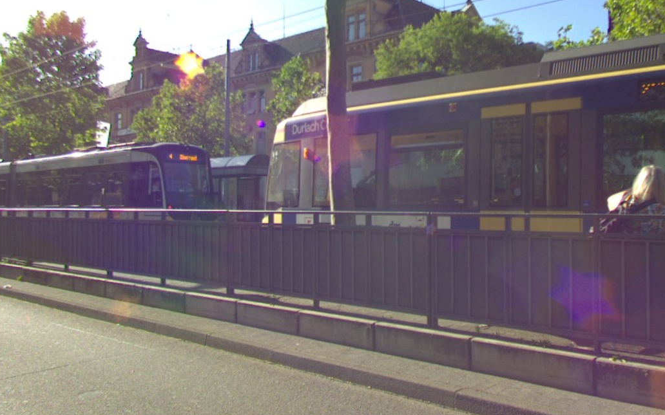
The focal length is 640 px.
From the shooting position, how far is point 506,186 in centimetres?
981

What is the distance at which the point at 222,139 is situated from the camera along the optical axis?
45446 mm

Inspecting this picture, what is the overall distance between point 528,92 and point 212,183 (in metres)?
16.0

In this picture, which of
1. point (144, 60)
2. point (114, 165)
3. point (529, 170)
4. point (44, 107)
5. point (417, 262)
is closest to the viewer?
point (417, 262)

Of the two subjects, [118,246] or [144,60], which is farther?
[144,60]

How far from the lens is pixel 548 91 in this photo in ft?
27.9

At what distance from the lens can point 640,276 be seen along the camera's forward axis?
13.6 ft

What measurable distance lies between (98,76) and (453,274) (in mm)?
42032

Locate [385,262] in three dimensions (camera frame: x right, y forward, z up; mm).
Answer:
(475, 5653, -472)

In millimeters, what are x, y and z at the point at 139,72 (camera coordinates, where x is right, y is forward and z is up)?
(-22302, 75877, 15333)

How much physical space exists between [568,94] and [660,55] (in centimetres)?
118

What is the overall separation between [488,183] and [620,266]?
5015 mm

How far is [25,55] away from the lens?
122 ft

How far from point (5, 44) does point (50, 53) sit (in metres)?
2.38

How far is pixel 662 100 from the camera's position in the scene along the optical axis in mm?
7464

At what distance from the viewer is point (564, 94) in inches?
327

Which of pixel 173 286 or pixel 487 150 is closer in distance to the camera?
pixel 173 286

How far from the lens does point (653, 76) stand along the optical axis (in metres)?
7.49

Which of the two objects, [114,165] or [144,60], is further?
[144,60]

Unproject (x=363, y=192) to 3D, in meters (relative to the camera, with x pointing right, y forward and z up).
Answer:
(0.57, 11.34, 0.27)

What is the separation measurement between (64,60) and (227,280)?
34.9 m

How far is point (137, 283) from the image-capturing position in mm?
8669

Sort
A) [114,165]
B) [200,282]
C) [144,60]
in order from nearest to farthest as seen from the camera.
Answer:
[200,282]
[114,165]
[144,60]
